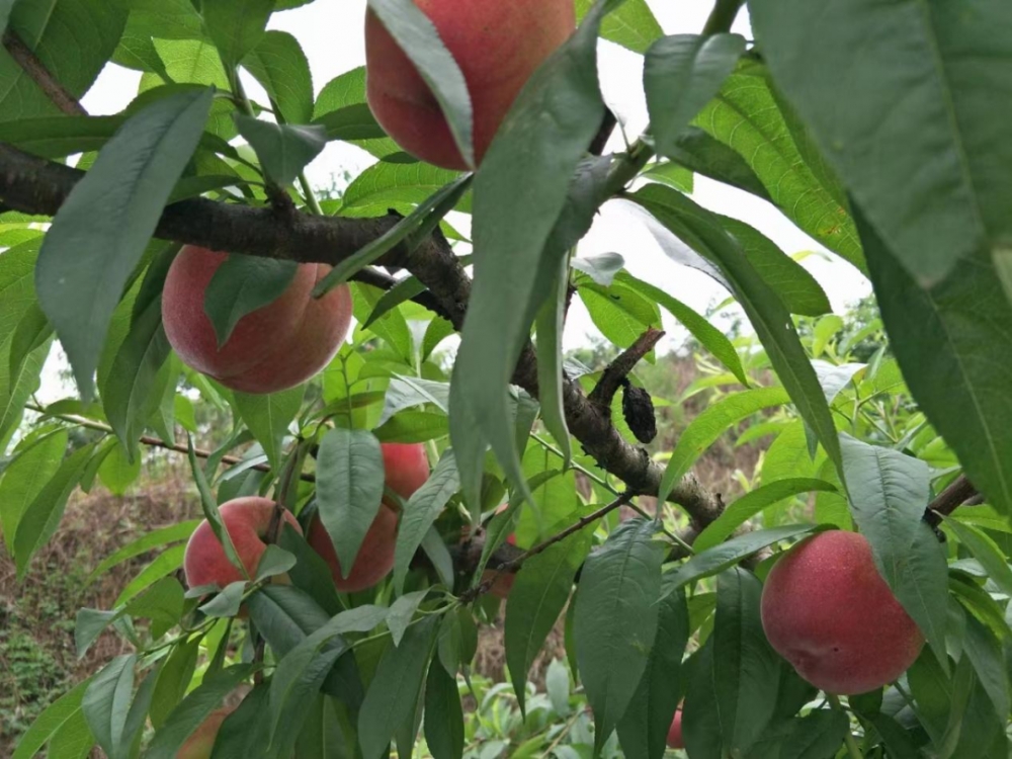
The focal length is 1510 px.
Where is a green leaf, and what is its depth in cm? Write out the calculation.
Pixel: (111, 224)
Edges: (60, 339), (175, 96)
Size in pixels = sqrt((175 - 60)**2 + (339 - 96)**2) = 269 px
True size ~ 7.9 cm
Distance from the camera = focal length * true size / size in pixels = 1510 * 7.9 / 269 = 44.3 cm
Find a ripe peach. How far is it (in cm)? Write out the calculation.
Pixel: (259, 332)
Edges: (162, 310), (340, 342)
Size in pixels = sqrt((340 - 162)**2 + (342 - 310)**2) = 181 px
True size ~ 7.4 cm
Distance from the camera = focal length * true size / size in pixels = 1510 * 7.4 / 181 = 61.7 cm
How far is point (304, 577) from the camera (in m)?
0.749
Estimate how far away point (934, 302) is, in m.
0.396
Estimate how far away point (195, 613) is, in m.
0.763
